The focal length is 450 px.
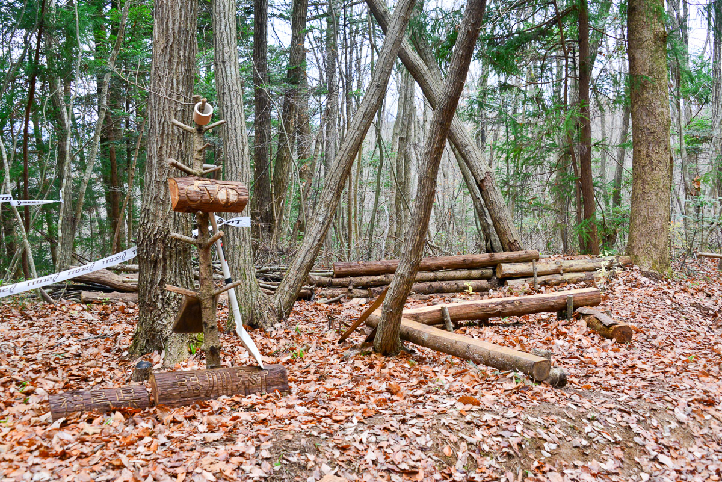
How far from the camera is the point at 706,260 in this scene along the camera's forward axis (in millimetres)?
13117

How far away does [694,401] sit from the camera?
14.0 ft

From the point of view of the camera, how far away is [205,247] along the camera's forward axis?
3826mm

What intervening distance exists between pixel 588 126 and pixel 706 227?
4.42 metres

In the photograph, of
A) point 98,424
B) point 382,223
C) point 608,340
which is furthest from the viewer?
point 382,223

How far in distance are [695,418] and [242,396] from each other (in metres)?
4.02

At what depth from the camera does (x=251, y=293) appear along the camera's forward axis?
6352 mm

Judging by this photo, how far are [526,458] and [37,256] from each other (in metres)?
13.0

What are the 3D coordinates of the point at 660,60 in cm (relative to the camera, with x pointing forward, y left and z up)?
(880, -584, 352)

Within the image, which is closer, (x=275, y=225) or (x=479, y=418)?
(x=479, y=418)

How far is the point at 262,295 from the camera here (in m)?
6.49

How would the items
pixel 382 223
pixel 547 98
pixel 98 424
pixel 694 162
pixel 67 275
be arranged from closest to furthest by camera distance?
pixel 98 424 < pixel 67 275 < pixel 547 98 < pixel 694 162 < pixel 382 223

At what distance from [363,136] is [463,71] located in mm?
2891

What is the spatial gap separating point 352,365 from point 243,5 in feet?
35.4

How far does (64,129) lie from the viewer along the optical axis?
10141 millimetres

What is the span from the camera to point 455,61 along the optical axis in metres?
4.36

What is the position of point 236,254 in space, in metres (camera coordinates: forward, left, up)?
(6.20, 1.71, -0.19)

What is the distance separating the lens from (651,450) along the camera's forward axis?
11.8 feet

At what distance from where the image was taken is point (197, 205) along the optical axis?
3.43m

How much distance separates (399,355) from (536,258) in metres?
4.84

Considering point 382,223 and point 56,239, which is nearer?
point 56,239

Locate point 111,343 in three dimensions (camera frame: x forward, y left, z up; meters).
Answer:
(5.42, 3.00, -1.24)

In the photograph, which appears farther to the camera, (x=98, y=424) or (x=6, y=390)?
(x=6, y=390)
